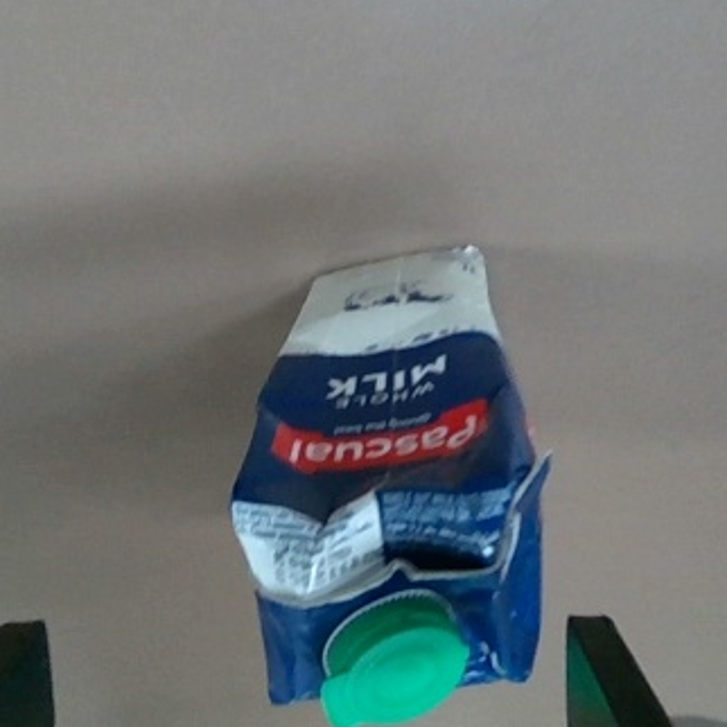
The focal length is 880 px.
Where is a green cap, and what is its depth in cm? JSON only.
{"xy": [398, 655], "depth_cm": 19.4}
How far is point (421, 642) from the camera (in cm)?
19.3
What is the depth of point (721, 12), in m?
0.34
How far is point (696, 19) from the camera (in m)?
0.34
